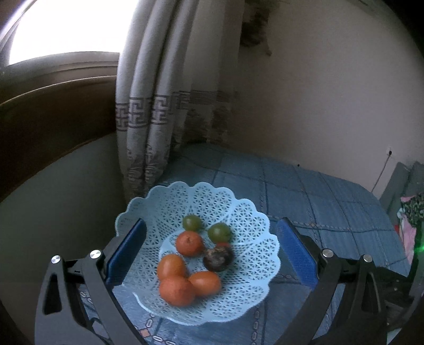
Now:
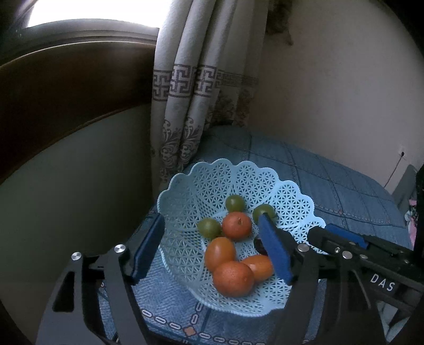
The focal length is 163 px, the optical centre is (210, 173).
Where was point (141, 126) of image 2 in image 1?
[112, 152]
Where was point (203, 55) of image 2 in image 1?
[156, 85]
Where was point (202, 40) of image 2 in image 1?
[154, 71]
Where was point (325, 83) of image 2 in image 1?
[305, 91]
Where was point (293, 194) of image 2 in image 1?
[249, 212]
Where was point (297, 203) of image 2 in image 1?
[253, 220]
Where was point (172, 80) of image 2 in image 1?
[129, 112]
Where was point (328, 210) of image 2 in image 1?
[298, 223]
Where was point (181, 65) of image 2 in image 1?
[135, 98]
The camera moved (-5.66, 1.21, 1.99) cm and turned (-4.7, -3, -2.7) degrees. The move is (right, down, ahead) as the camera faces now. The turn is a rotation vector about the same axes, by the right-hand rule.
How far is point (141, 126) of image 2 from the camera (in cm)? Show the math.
In image 1: (112, 152)
Lens distortion: too large to triangulate
Depth ≈ 27.4 cm
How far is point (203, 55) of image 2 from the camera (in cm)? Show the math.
In image 1: (156, 85)
Lens distortion: too large to triangulate
Depth ≈ 19.3 cm
